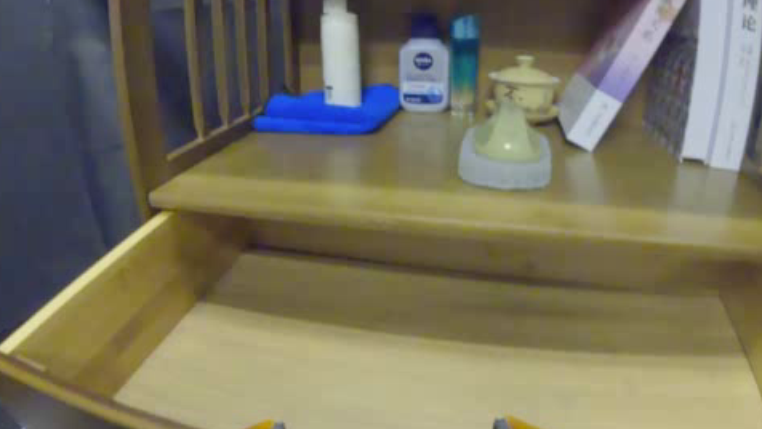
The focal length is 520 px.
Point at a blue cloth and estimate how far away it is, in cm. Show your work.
Pixel: (296, 116)
Edge pixels: (254, 120), (398, 106)
Size in the image = √((398 − 254)² + (120 − 106)²) = 145 px
Real size ≈ 16.7 cm
Depth = focal length × real size / size in the image = 520 × 16.7 / 145 = 59.9 cm
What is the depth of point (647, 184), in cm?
40.0
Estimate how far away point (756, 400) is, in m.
0.300
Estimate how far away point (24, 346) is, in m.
0.233
